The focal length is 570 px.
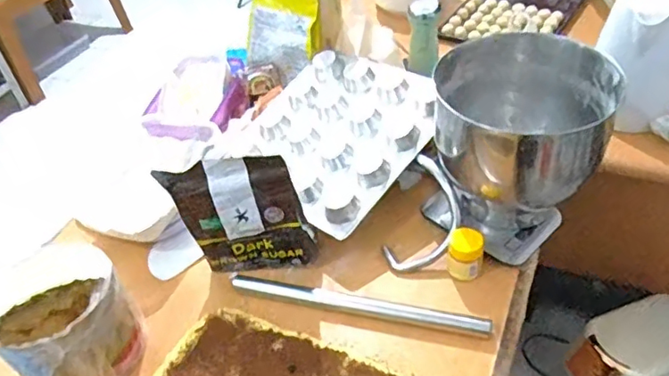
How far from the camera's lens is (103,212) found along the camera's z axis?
2.064 metres

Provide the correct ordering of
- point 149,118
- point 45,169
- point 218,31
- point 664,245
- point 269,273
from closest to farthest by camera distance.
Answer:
point 269,273 → point 149,118 → point 664,245 → point 45,169 → point 218,31

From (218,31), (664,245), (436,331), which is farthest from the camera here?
(218,31)

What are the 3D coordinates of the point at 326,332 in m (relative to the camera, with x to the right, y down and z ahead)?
(-0.010, 0.187, 0.736)

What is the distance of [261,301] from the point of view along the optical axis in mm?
779

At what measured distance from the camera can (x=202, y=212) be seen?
0.743 m

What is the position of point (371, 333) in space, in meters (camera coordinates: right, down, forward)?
(0.047, 0.186, 0.730)

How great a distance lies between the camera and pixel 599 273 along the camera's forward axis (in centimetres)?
136.4

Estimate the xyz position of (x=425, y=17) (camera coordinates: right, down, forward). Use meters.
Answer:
(0.148, -0.276, 0.922)

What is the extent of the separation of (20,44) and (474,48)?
2.203 meters

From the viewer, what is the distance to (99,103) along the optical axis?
219.6 cm

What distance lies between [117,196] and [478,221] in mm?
1598

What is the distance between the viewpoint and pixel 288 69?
42.48 inches

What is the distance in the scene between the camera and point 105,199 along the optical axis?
6.788 ft

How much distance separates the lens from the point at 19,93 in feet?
7.939

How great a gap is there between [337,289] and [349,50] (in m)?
0.462

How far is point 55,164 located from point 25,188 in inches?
5.32

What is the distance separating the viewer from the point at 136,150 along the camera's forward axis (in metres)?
2.102

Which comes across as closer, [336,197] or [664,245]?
[336,197]

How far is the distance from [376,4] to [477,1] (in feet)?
0.758

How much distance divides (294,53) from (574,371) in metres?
0.762

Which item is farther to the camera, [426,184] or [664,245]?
[664,245]

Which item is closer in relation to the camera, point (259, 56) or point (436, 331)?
point (436, 331)
